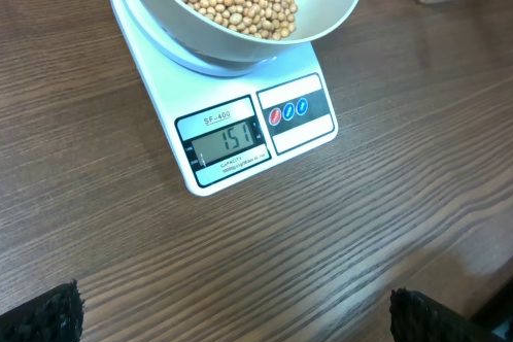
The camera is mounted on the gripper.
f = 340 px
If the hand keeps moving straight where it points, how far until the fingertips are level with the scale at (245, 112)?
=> The scale at (245, 112) is 0.195 metres ahead.
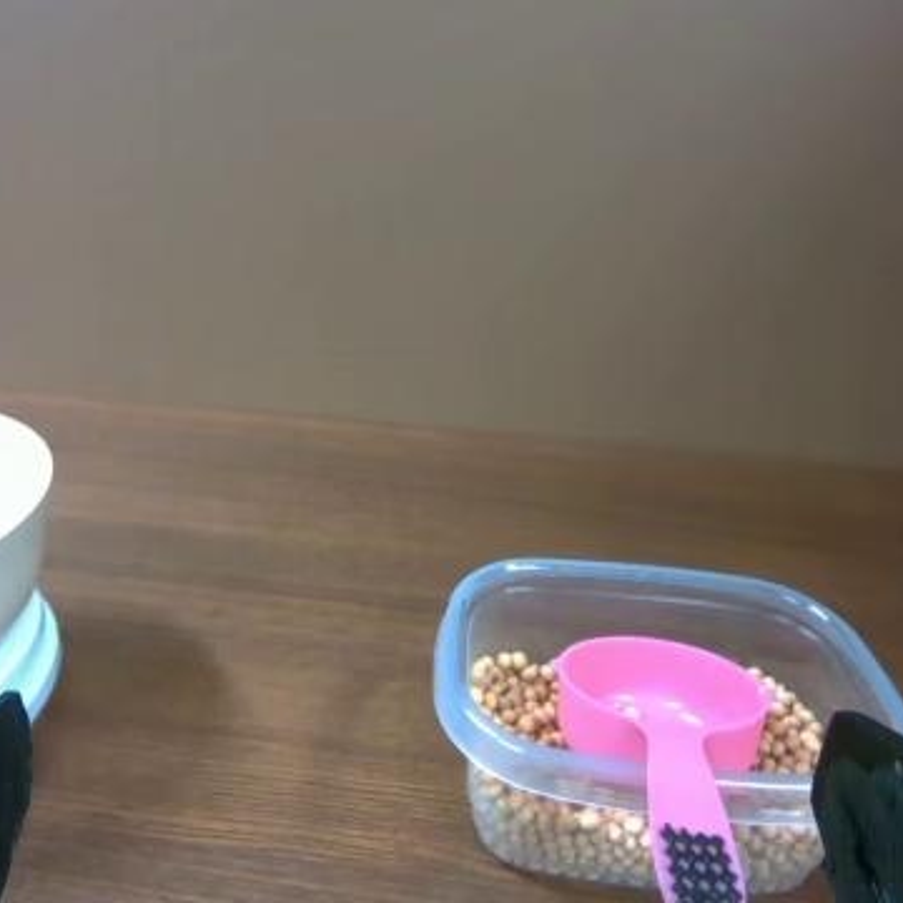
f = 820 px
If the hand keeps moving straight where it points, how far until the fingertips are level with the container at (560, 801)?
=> The container at (560, 801) is 0.116 metres ahead.
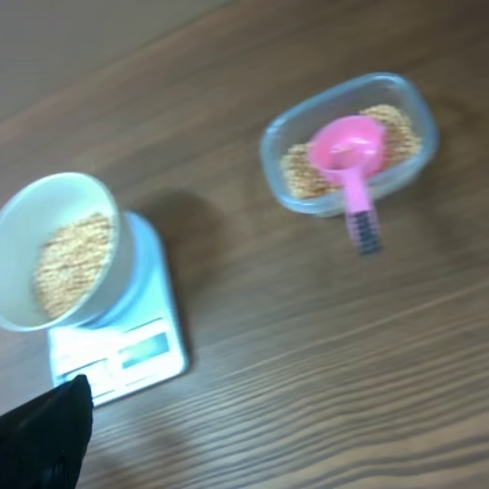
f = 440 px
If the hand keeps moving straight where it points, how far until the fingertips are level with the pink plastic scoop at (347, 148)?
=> The pink plastic scoop at (347, 148) is 0.381 metres ahead.
